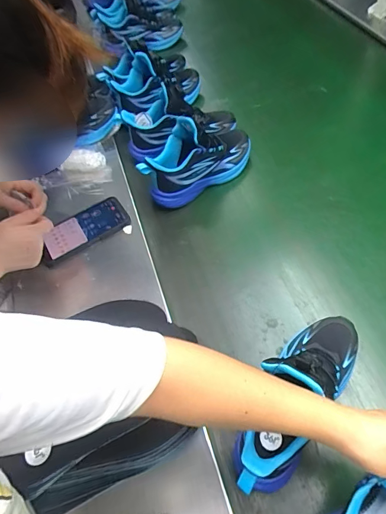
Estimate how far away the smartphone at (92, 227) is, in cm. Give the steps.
Edge pixels: (43, 255), (127, 212)
Actual span parallel to the image plane ≈ 17.3 cm
Apparent span = √((127 − 43)² + (255 − 212)²) = 94 px
Focal length ≈ 370 px
Depth = focal length × actual span / apparent span = 370 × 17.3 / 94 = 68.1 cm
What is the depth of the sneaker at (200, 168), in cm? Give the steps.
Edge pixels: (150, 191), (249, 138)
Actual span parallel to the image plane ≈ 22.1 cm
Apparent span = √((249 − 150)² + (191 − 138)²) = 112 px
Depth = focal length × actual span / apparent span = 370 × 22.1 / 112 = 73.0 cm
